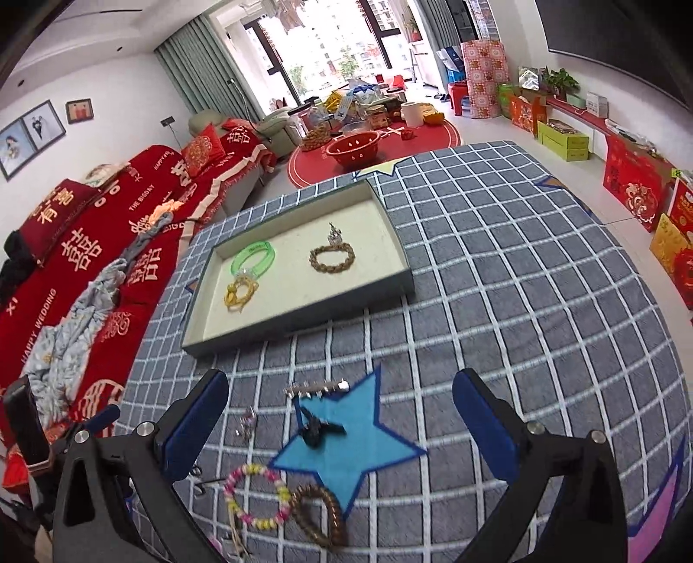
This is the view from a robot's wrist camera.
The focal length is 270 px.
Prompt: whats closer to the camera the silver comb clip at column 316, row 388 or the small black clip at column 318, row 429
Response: the small black clip

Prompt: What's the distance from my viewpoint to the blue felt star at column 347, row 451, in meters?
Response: approximately 0.187 m

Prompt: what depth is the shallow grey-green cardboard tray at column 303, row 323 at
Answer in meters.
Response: approximately 0.274 m

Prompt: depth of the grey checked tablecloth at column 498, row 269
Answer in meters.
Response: approximately 0.236 m

